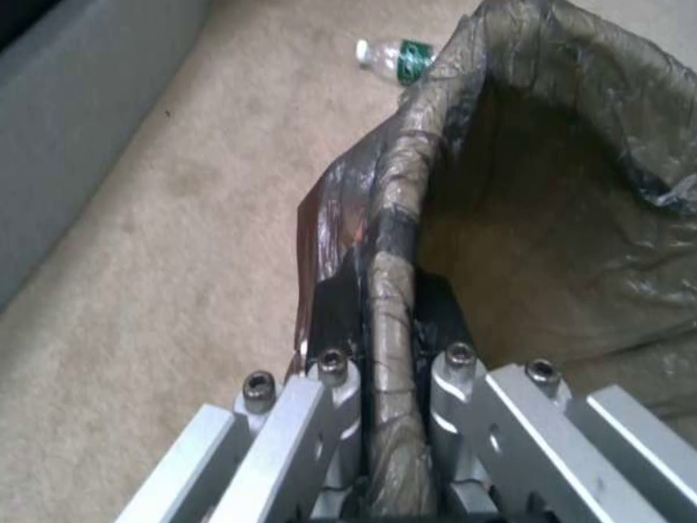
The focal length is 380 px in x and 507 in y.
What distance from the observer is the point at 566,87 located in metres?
0.15

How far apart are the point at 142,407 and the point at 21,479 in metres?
0.12

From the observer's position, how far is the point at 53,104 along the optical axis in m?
0.50

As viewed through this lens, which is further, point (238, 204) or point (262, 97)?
point (262, 97)

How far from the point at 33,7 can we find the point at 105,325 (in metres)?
0.32

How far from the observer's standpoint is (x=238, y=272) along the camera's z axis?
517 mm

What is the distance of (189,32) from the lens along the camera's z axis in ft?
2.58

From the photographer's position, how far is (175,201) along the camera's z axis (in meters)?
0.58

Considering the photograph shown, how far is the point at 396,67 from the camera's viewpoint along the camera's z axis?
0.74 m

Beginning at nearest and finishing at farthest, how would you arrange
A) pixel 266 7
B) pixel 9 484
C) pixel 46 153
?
pixel 9 484 → pixel 46 153 → pixel 266 7

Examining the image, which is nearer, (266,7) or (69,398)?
(69,398)

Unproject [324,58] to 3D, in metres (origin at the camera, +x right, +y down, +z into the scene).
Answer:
(-0.048, -0.314, 0.787)

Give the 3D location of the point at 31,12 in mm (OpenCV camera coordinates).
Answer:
(-400, -236, 473)

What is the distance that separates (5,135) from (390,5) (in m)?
0.77

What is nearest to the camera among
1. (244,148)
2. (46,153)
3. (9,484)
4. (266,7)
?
(9,484)

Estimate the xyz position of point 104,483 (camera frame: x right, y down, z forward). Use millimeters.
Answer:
(-247, 168, 384)

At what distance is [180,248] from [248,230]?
95mm

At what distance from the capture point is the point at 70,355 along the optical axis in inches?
17.77

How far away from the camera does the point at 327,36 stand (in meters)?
0.83

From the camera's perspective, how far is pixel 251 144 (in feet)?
2.13

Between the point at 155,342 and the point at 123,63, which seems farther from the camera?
the point at 123,63

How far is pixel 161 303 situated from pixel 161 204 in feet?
0.47

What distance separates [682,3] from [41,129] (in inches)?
51.76
